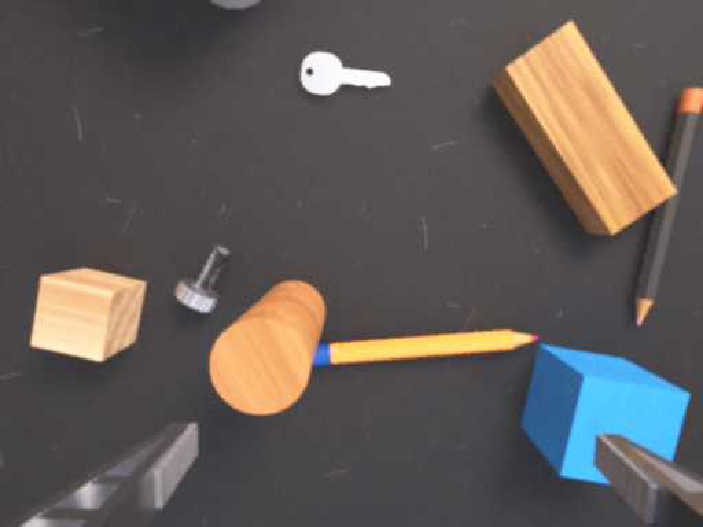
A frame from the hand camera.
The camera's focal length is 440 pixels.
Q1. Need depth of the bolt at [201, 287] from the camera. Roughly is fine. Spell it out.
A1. Twenty centimetres.

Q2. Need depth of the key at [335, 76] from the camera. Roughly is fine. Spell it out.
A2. Twenty centimetres.

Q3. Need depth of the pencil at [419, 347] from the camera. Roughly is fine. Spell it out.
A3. Twenty-one centimetres.

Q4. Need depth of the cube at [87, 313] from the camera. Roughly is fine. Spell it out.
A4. Nineteen centimetres.

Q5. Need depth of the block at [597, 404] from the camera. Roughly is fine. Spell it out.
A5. Eighteen centimetres.

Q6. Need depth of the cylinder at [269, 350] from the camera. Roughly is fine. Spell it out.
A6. Fourteen centimetres.

